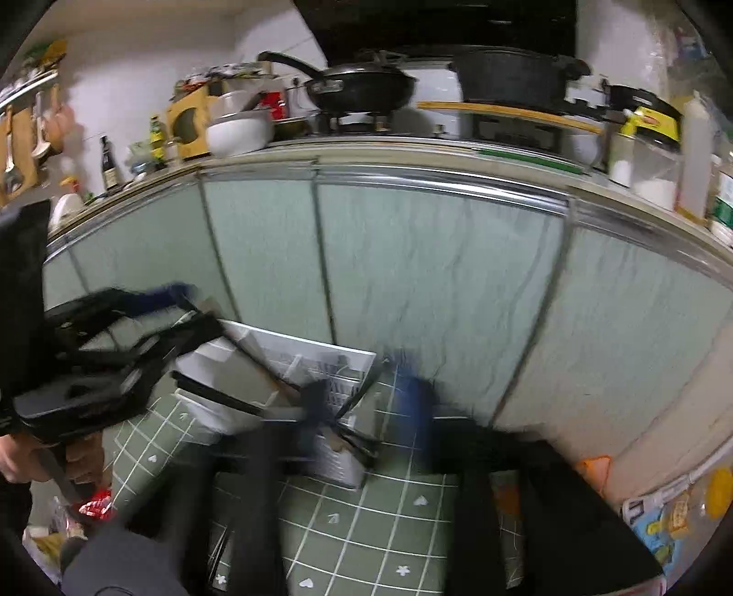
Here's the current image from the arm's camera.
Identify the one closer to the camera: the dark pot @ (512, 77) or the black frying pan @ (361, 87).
The dark pot
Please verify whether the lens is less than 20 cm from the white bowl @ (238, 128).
No
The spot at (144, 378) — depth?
About 9.5 cm
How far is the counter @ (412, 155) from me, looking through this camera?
About 39.7 cm
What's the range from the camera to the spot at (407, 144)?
About 43.9 cm
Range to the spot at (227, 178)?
About 63.7 cm
